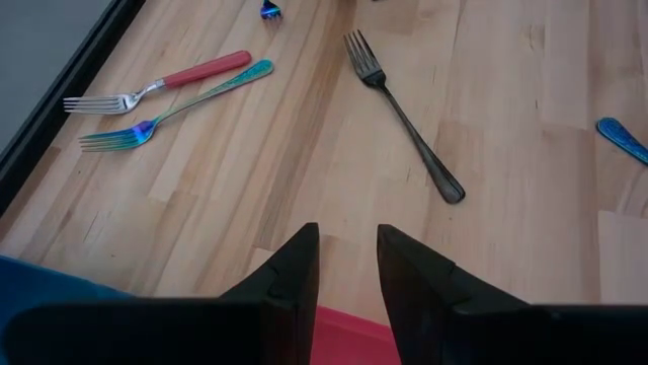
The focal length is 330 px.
The red-handled fork seen at (117, 104): left or right of the hand? left
After going 20 cm forward, am I still short of the red-handled fork seen at (117, 104)? Return a boolean. true
How far ahead along the tool axis is the patterned blue handle seen at (611, 128) from the TCP, in cm? roughly 20.6 cm
I need the approach-axis distance from the fingertips to the dark grey fork seen at (370, 72). I need it in cm. roughly 26.5 cm
The blue-handled utensil seen at (127, 138): still ahead of the fingertips after they advance 50 cm in the direction they face? Return a boolean. false
With depth held fixed, what translation aligns the gripper with the patterned blue handle seen at (611, 128), in cm? right by 25.4 cm / up by 0.3 cm
How big is the sideways gap from the hand to the dark grey fork seen at (370, 72), and which way, in cm? right by 3.5 cm
